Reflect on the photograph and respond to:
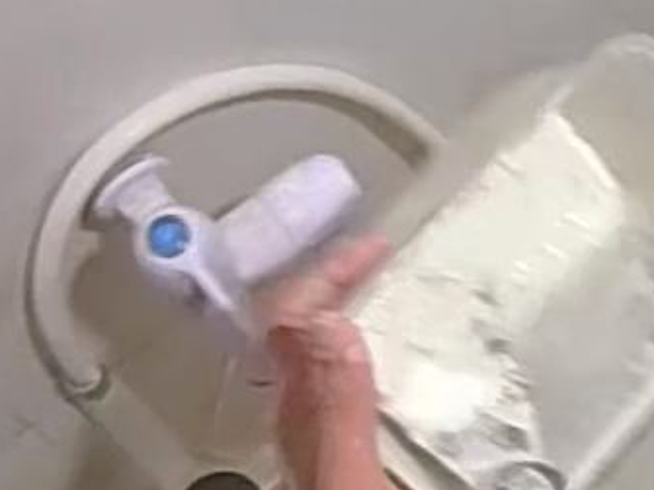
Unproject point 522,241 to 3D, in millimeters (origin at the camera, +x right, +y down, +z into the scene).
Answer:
(80, -2, 522)

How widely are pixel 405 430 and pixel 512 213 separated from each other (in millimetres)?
116

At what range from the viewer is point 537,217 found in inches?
20.65

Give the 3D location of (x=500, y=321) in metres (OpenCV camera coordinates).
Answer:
(0.068, 0.030, 0.501)

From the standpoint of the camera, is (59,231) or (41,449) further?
(41,449)

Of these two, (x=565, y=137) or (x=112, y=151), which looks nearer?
(x=565, y=137)

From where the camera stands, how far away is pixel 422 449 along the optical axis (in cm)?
45.2

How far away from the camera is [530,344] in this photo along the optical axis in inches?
20.60

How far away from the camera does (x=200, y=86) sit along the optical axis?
2.001 feet

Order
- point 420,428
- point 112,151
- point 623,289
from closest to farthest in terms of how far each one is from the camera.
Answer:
point 420,428 < point 623,289 < point 112,151

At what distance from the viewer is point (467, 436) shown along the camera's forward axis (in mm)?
457

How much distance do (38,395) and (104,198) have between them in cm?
23.4

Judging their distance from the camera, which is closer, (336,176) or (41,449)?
(336,176)

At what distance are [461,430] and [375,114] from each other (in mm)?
225

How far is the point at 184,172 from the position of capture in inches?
24.87

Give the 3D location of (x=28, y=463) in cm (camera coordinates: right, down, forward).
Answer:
(-19.2, 14.1, 84.7)

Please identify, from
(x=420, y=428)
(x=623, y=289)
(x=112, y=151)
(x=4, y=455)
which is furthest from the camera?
(x=4, y=455)

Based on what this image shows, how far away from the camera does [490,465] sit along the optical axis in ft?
1.465

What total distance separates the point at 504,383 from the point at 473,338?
0.024m

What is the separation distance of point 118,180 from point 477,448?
0.749 ft

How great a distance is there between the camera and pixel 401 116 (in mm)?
639

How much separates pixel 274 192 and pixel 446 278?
0.123 metres

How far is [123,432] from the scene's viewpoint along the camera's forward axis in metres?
0.832
